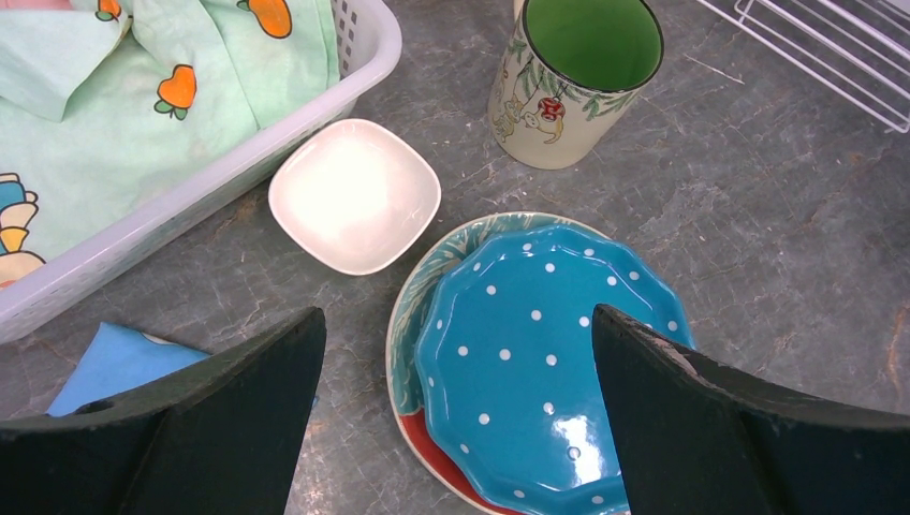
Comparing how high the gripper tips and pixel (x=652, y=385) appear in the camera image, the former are higher.
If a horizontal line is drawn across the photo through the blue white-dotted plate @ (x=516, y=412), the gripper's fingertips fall above it.
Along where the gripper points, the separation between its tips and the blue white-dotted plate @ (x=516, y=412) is 3.7 cm.
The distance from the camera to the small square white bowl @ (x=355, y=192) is 34.3 cm.
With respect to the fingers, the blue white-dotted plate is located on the right.
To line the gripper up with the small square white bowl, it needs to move 7.6 cm to the left.
